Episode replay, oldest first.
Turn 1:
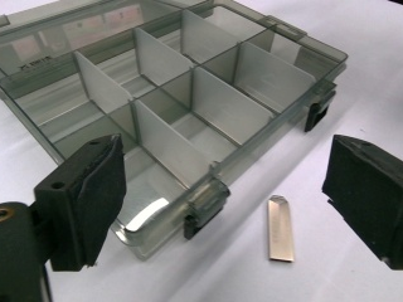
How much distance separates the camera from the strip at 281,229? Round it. about 15 centimeters
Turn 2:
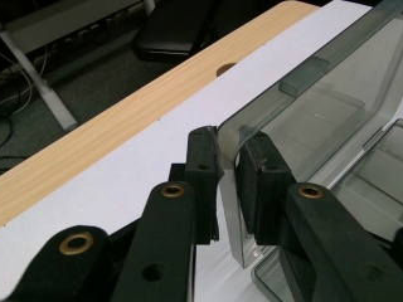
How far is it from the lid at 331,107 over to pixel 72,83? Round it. about 171 centimeters
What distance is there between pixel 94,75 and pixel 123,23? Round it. about 61 centimeters
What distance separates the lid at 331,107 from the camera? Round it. about 17 centimeters
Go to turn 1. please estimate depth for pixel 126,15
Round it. about 30 centimeters
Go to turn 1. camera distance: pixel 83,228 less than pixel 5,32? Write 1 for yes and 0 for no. 1
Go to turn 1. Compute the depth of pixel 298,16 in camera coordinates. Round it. about 33 centimeters
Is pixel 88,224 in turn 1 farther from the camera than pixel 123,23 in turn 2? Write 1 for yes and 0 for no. 0
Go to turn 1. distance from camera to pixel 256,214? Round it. about 16 centimeters
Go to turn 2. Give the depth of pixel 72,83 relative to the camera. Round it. about 162 centimeters
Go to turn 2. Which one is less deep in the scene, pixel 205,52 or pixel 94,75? pixel 205,52
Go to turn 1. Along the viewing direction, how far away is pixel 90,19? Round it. about 29 centimeters
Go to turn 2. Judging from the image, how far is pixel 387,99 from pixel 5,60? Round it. about 200 centimeters
